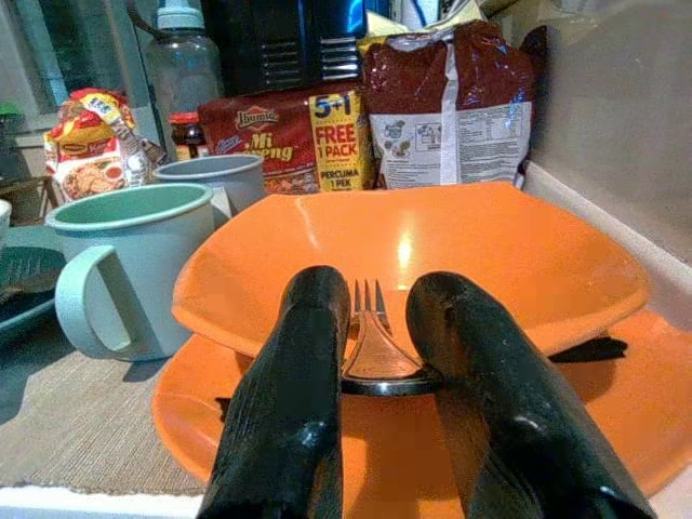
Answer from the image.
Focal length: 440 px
What's the spatial distance between the spot at pixel 158,492 and the spot at pixel 94,291? (Unit: inches)
Answer:
Roughly 3.6 inches
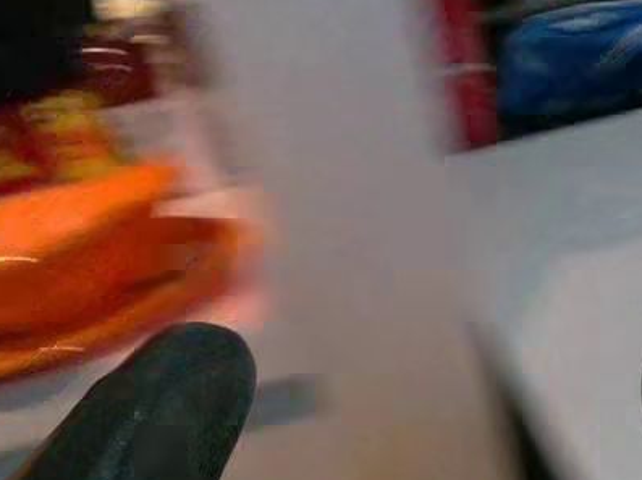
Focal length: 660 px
What's the spatial distance between the spot at pixel 50,349 and the spot at pixel 311,8? (Unit: inches)
Answer:
Roughly 8.3 inches
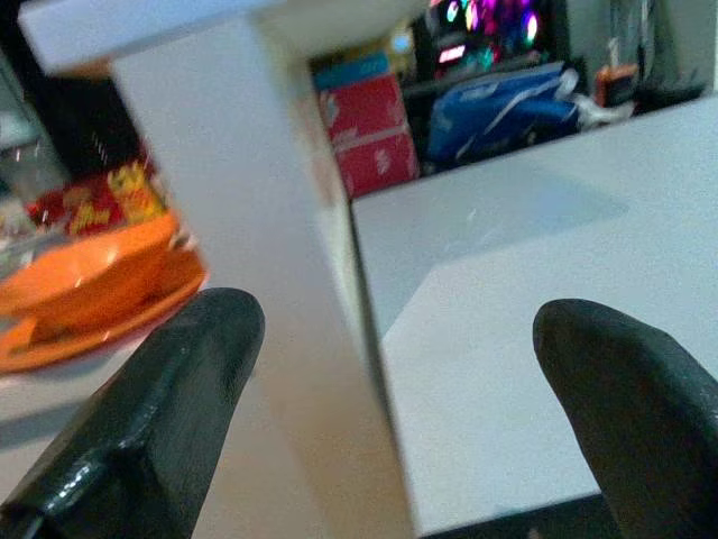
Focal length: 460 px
What's the spatial distance between the spot at pixel 586,417 and the spot at pixel 640,348? (Unit: inches)
Answer:
Roughly 0.8 inches
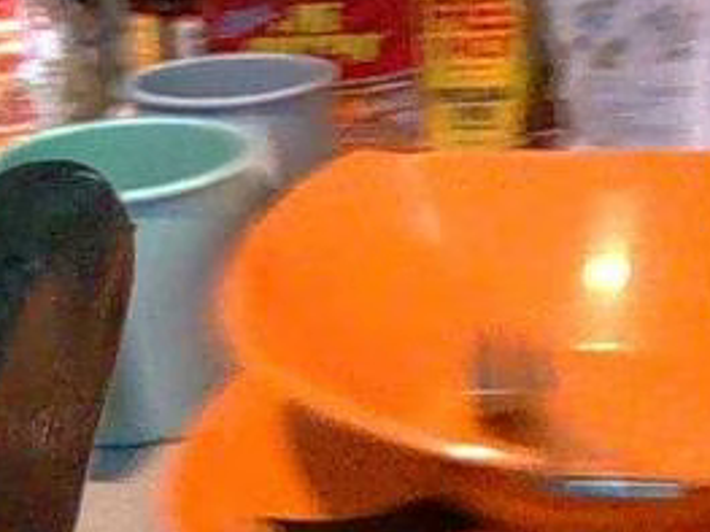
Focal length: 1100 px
What's the spatial distance between the spot at pixel 95,392 and the spot at pixel 152,374? (Unit: inches)
Answer:
Roughly 8.3 inches
